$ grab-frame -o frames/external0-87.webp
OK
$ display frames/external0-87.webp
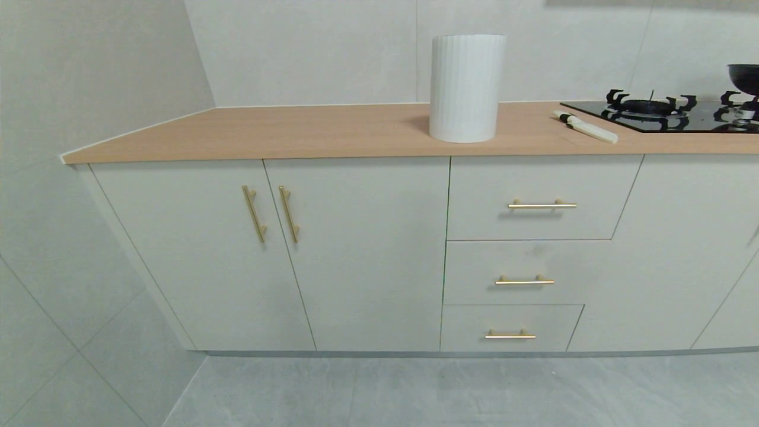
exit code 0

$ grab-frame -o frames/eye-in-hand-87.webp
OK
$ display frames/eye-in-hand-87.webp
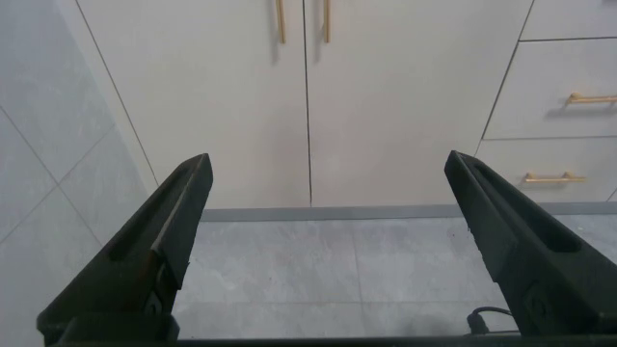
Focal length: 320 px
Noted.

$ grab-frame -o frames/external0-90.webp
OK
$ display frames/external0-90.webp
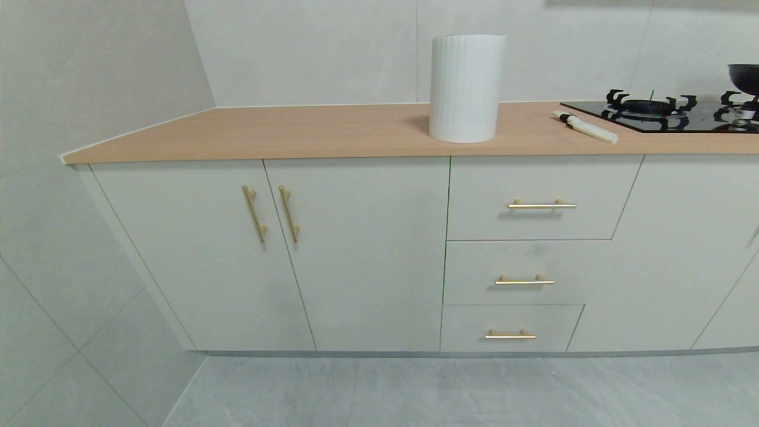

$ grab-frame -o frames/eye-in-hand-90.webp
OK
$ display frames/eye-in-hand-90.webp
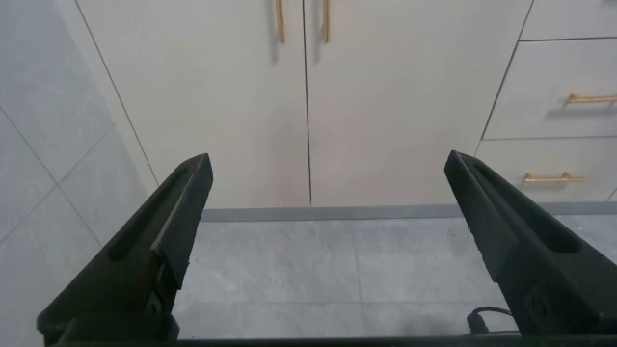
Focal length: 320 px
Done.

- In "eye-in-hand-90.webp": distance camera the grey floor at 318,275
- 85.9 cm.
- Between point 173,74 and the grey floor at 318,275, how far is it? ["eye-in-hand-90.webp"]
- 61.1 cm.
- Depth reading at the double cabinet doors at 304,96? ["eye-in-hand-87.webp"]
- 67.4 cm.
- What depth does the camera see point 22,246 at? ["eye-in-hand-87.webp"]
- 46.9 cm.
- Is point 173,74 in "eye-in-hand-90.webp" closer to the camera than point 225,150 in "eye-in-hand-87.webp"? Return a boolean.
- True
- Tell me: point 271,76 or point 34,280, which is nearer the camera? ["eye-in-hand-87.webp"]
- Point 34,280.
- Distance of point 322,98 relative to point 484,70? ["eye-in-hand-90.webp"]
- 33.7 cm.
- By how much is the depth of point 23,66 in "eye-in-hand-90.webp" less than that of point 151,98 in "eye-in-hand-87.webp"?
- 18.8 cm.
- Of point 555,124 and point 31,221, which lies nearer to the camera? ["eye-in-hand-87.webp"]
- Point 31,221.
